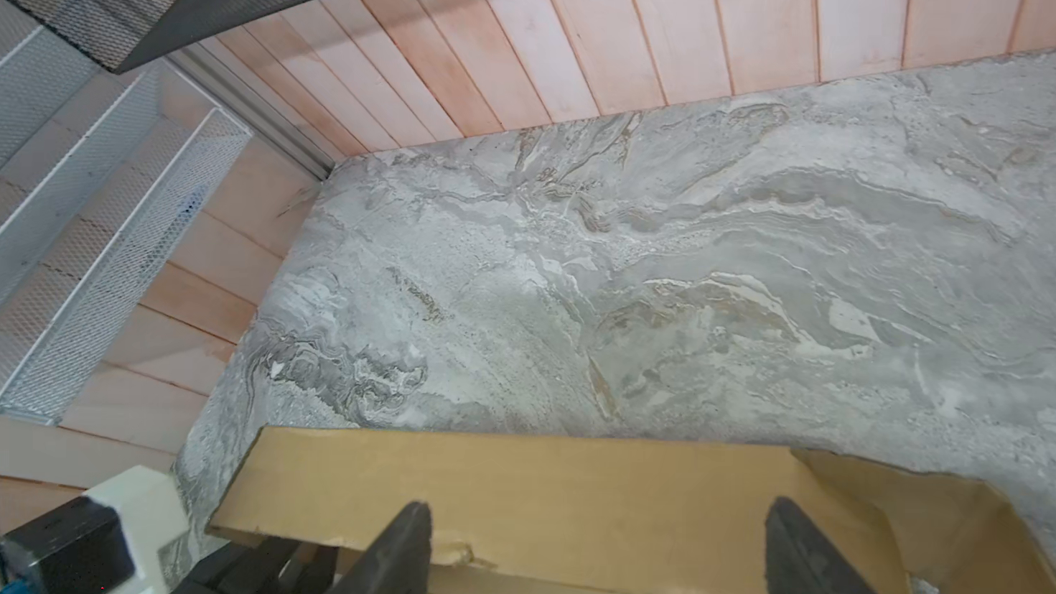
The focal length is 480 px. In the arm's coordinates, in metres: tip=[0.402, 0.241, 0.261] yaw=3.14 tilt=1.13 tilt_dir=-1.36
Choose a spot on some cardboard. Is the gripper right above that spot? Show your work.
Cardboard: pixel (598, 542)
Spot straight below the gripper: (683, 557)
Error right in the image ≈ -0.029 m
Error up in the image ≈ 0.006 m
Image right, in the arm's axes = (cos(yaw), sin(yaw)) = (cos(3.14), sin(3.14)) = (-1.000, 0.002)
Image up, in the arm's axes = (-sin(yaw), cos(yaw)) = (-0.002, -1.000)
Move = error right × image right + error up × image up = -0.029 × (-1.000, 0.002) + 0.006 × (-0.002, -1.000) = (0.029, -0.006) m
Goal = tip + move = (0.402, 0.241) + (0.029, -0.006) = (0.431, 0.235) m
Length of the move = √(0.029² + (-0.006)²) = 0.030 m
Lined up (within 0.02 m)? 0.030 ≥ 0.02, so no
